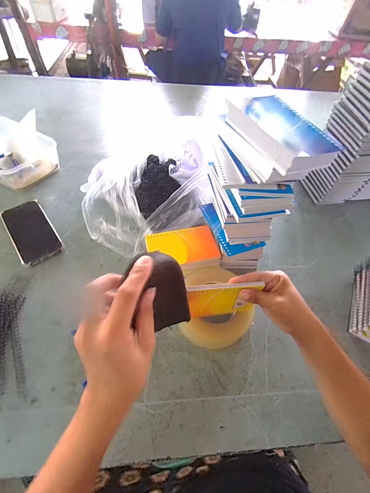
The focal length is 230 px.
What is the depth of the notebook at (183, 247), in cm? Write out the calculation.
Edge pixels: (148, 252), (215, 240)
Actual size: about 13.1 cm
Size in pixels = sqrt((215 - 148)^2 + (252 - 240)^2) = 68 px
Distance from the camera = focal length * actual size / size in pixels = 230 * 13.1 / 68 = 44.3 cm
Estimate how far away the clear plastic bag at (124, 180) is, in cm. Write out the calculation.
Edge pixels: (83, 215), (209, 187)
Actual size: about 28.6 cm
Size in pixels = sqrt((209 - 83)^2 + (215 - 187)^2) = 129 px
Distance from the camera = focal length * actual size / size in pixels = 230 * 28.6 / 129 = 51.0 cm
